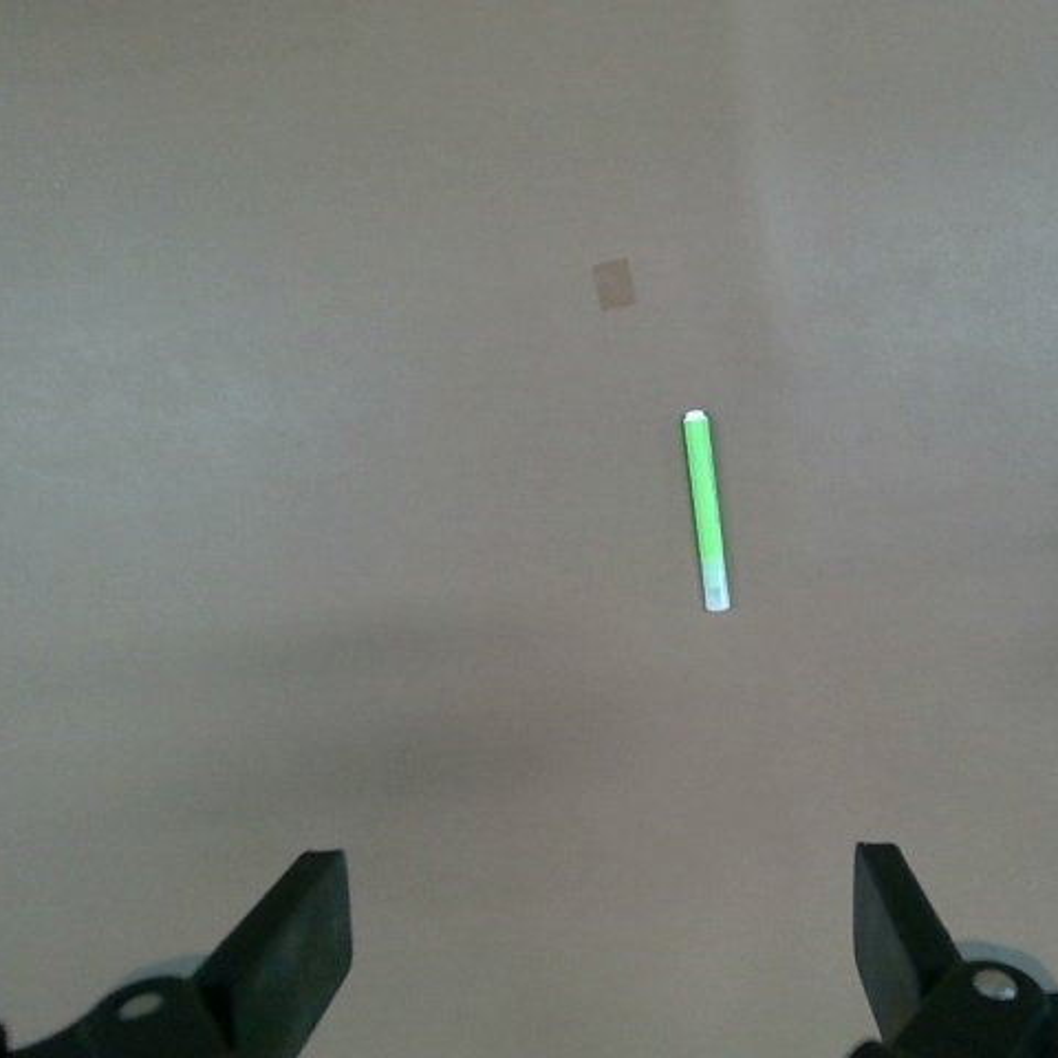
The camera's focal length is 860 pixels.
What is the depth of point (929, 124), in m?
0.54
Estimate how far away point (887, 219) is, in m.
0.55
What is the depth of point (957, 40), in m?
0.53
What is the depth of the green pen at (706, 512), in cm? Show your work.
Real span ≈ 13.5 cm
Opposite edges: (694, 410), (718, 611)
Span in pixels = sqrt((718 - 694)^2 + (611 - 410)^2) = 202 px
Distance from the camera = focal length * real span / span in pixels = 860 * 13.5 / 202 = 57.5 cm
